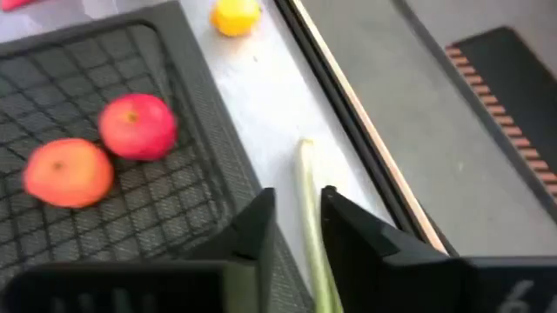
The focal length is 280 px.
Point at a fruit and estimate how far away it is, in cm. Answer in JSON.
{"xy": [68, 174], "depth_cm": 27.3}
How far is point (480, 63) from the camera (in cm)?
150.9
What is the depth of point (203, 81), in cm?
38.7
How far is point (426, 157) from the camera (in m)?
1.299
